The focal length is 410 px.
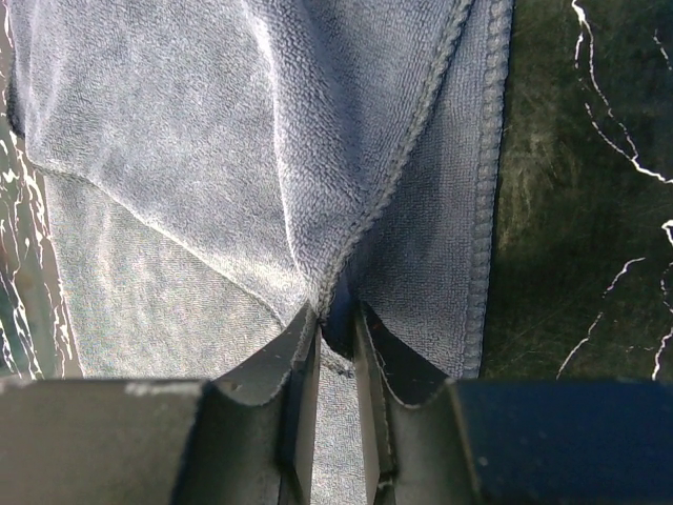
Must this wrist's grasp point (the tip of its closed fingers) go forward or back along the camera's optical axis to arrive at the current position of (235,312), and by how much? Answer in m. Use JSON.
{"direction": "forward", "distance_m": 0.047}

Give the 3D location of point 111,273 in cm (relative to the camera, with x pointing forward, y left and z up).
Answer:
(23.8, 13.3, -0.9)

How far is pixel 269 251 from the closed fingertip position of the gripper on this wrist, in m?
0.038

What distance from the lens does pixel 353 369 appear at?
16.2 centimetres

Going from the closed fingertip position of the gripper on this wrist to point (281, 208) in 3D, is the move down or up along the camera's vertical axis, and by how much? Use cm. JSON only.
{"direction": "up", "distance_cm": 3.8}

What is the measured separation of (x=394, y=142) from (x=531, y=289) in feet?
0.204

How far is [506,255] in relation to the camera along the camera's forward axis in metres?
0.126

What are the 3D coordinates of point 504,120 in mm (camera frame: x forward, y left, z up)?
(119, -48, 40)

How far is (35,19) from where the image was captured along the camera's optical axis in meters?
0.228

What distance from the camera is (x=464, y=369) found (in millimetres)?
139

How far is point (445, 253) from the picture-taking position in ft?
0.439

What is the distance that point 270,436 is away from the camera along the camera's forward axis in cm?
5.3

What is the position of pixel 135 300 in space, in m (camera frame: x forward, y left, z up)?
(0.236, 0.118, -0.025)

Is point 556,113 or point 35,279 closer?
point 556,113

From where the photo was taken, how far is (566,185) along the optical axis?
114mm

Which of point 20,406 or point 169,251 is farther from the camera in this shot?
point 169,251

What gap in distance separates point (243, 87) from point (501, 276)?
12.1 cm

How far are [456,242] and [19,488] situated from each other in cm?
12.0

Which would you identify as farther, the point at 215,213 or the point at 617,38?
the point at 215,213

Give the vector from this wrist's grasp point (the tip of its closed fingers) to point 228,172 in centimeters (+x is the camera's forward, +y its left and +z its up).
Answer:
(2.6, 4.6, 5.6)

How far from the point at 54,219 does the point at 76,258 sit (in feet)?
0.092

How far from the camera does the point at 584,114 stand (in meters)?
0.109

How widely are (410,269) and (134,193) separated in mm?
146

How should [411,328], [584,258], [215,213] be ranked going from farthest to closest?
[215,213] → [411,328] → [584,258]

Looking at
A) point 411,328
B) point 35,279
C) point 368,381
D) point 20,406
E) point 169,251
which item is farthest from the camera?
point 35,279

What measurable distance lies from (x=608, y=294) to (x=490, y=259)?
33mm

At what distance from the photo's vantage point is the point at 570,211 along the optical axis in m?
0.115
